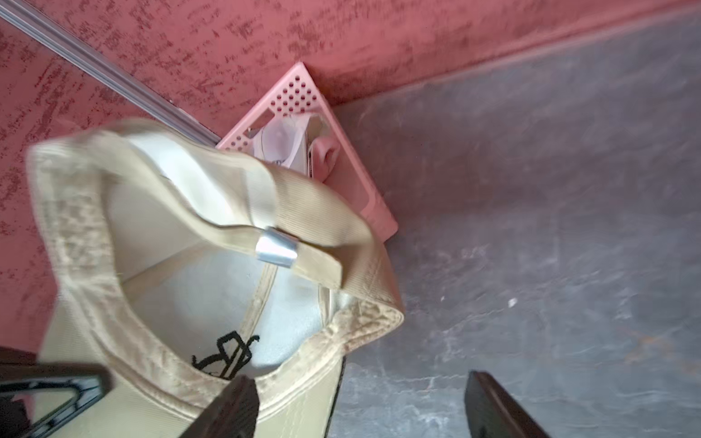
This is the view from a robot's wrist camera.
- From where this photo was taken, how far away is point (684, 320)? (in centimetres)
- 22.0 cm.
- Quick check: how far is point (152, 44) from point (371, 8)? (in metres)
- 0.418 m.
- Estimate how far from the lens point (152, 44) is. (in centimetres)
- 55.8 cm.
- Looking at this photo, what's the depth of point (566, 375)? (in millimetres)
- 245 mm.
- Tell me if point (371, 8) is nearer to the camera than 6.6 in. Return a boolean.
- False
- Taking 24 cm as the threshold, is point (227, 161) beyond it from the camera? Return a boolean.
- False
